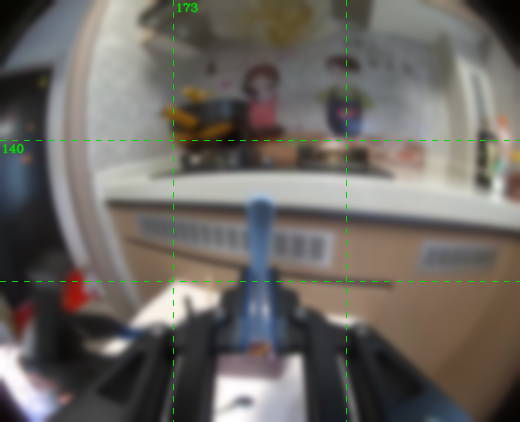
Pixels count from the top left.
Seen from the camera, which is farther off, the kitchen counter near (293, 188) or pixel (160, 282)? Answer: pixel (160, 282)
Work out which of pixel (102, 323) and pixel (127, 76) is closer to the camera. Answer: pixel (102, 323)
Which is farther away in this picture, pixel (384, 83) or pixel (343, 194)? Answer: pixel (384, 83)
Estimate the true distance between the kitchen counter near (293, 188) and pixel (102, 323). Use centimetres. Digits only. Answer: 34.5
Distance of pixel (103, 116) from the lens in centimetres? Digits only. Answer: 52.5
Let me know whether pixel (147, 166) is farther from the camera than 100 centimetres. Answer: No.
